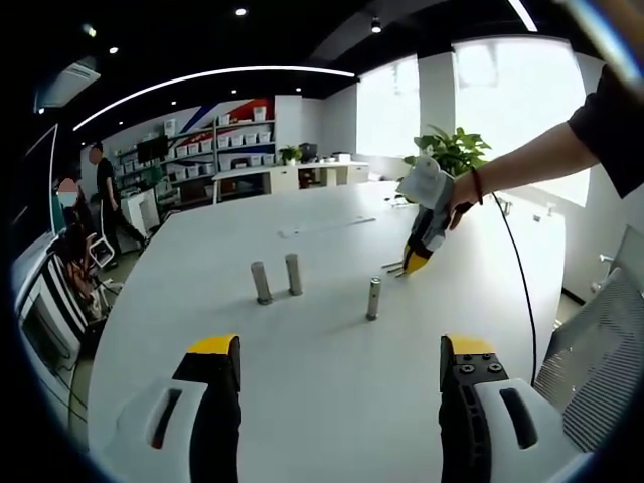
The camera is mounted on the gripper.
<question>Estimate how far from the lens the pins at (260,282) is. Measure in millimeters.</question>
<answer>about 295 millimeters</answer>
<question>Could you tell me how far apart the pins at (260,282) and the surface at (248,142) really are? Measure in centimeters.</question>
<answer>about 515 centimeters</answer>
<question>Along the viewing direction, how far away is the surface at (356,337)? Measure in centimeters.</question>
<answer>about 25 centimeters</answer>
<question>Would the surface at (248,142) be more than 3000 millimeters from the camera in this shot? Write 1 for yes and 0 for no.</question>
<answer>1</answer>
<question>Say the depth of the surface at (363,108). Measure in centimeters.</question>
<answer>about 377 centimeters</answer>
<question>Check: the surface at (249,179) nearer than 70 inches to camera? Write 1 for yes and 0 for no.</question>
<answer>0</answer>
